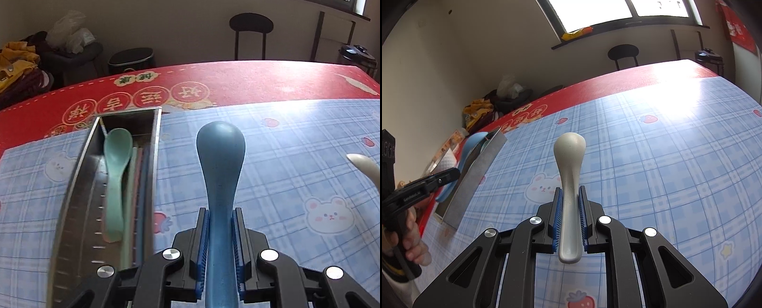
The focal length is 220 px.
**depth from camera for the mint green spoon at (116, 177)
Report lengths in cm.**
Approximately 22.2 centimetres.

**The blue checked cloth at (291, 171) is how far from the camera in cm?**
The depth is 24.5 centimetres.

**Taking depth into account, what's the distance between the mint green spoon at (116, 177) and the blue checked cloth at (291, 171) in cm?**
20.5 centimetres

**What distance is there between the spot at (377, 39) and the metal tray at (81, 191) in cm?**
About 215.0 centimetres apart.

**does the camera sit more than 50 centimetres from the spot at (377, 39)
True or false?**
true

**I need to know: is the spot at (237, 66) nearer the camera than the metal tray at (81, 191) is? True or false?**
false

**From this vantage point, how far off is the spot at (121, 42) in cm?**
Maybe 102.2 centimetres.

